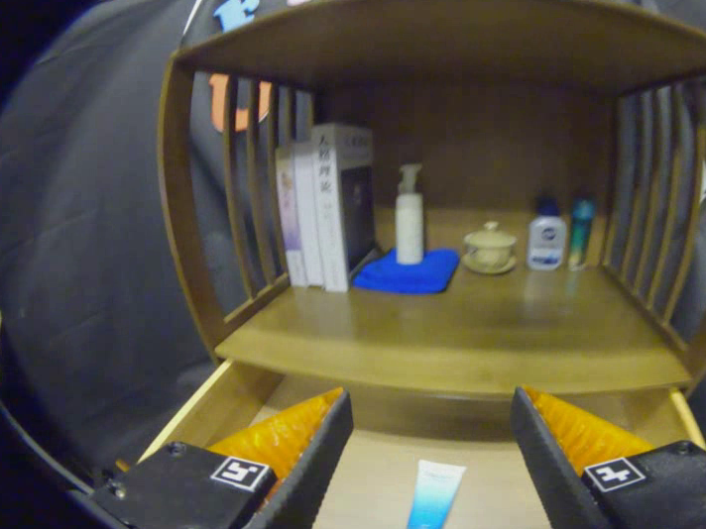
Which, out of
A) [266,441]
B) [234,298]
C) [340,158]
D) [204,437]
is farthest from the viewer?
[234,298]

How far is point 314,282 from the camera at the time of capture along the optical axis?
0.48 metres

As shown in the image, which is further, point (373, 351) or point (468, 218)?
point (468, 218)

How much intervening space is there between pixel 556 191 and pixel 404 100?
31.6 cm

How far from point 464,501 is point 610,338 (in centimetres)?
26.9

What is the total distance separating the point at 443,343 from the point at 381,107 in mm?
443

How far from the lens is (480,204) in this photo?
496 millimetres

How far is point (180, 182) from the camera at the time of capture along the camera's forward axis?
0.988 ft

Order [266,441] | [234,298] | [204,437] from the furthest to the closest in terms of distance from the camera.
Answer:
[234,298] → [204,437] → [266,441]

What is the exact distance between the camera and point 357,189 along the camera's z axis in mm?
479

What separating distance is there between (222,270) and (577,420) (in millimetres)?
1165

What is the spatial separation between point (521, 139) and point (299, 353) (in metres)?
0.48

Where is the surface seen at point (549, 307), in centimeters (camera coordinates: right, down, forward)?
(23.6, 6.2, 33.3)

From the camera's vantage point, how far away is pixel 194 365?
3.655 feet

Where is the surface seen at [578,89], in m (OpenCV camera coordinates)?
(0.331, -0.333, 0.337)

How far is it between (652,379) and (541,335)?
0.14m

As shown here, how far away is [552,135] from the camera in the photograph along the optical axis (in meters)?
0.41

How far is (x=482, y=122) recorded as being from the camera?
1.452 ft

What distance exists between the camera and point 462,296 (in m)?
0.40

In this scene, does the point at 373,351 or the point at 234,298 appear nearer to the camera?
the point at 373,351

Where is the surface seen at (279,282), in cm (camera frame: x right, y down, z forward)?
(-11.3, 3.1, 47.3)

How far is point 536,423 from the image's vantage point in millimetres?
93
